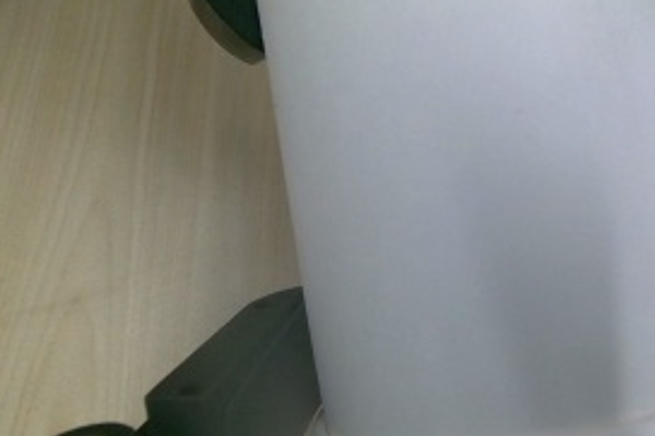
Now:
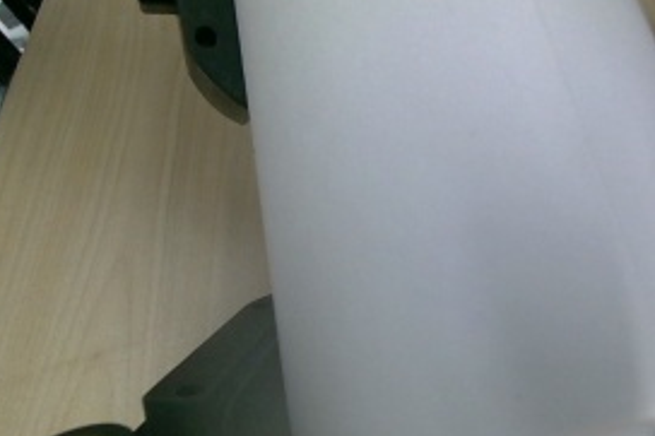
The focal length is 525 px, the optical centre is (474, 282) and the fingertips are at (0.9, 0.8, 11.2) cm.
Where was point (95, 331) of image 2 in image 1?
[73, 275]
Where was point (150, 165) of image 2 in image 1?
[128, 98]
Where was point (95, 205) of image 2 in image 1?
[68, 141]
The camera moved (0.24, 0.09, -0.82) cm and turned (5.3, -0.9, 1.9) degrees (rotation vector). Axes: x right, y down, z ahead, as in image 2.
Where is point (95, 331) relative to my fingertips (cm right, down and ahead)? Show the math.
In image 1: (73, 275)
Lens distortion: small
Corrected for the turn = (73, 275) rotated by (-5.3, 0.9, -1.9) degrees = (85, 337)
Parallax in x = 85 - 95 = -10 px
Pixels from centre = 85 - 474 = -389 px
Depth = (focal length · move right - pixels from centre · move ahead) / parallax = (525 · 0.24 - (-389) · (-0.82)) / (-10) = (126 - 318.98) / (-10) = -192.98 / (-10) = 19.3 cm
Right of the camera ≈ -14.1 cm
Down from the camera ≈ 1.8 cm
From the fingertips = (right, down, depth) - fingertips = (-14.1, 1.8, 19.3) - (0.9, 0.8, 11.2) = (-15.0, 1.0, 8.1) cm
Between the fingers? no
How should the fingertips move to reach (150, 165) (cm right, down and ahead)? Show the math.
In image 1: (128, 98)
Lens distortion: small
Corrected for the turn = (128, 98) rotated by (-5.3, 0.9, -1.9) degrees = (144, 163)
Parallax in x = 144 - 150 = -6 px, too small to triangulate
Depth by eye ≈ 22.5 cm
Right of the camera ≈ -14.1 cm
Down from the camera ≈ -5.1 cm
From the fingertips = (right, down, depth) - fingertips = (-14.1, -5.1, 22.5) - (0.9, 0.8, 11.2) = (-15.0, -5.9, 11.3) cm
Between the fingers? no
